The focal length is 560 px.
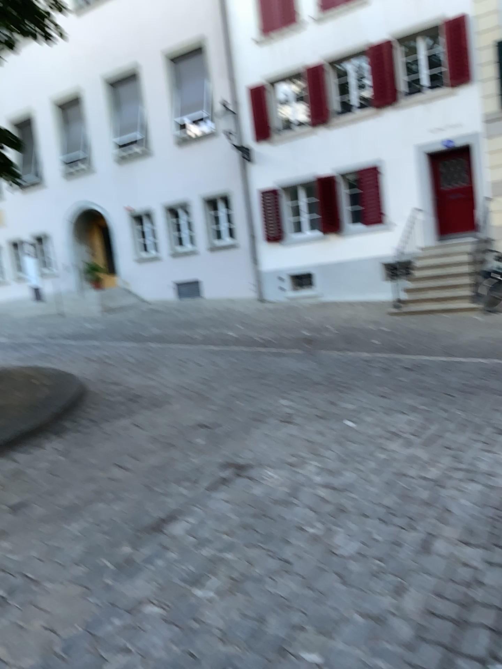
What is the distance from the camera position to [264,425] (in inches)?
181

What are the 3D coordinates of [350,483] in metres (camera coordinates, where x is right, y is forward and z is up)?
(0.59, 3.30, -0.92)

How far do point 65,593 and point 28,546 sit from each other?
551 millimetres

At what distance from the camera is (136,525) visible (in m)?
2.89

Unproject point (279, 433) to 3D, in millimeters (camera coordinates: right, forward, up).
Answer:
(232, 4355, -829)

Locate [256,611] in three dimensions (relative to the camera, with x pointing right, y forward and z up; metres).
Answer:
(0.02, 2.12, -1.07)

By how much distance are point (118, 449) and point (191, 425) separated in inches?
28.5

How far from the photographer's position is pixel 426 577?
2.27m

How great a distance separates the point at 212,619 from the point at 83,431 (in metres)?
2.89

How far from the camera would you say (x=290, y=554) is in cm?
252

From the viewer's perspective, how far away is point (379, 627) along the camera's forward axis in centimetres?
198

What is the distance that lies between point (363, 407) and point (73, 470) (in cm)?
250

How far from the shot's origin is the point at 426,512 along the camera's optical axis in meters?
2.87

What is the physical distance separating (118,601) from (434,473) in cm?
202

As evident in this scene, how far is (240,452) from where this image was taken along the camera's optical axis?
3973 mm

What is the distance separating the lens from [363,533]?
8.79ft

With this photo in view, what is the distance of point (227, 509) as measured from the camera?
3.03m
